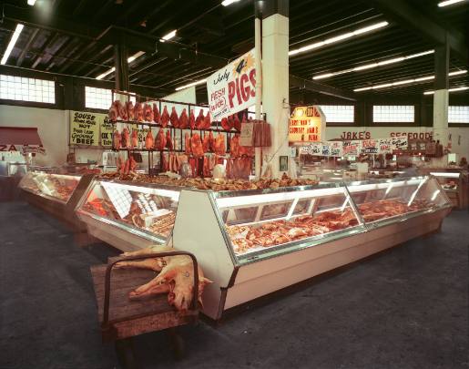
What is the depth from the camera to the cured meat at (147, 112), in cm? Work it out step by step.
Opposite edges: (148, 103), (148, 122)
Real span across the view ≈ 39.6 cm
Span in the image = 122 - 103 = 19 px
Focal length ≈ 330 px
Distance from the camera = focal length · real span / span in the image = 330 · 39.6 / 19 = 687.8 cm
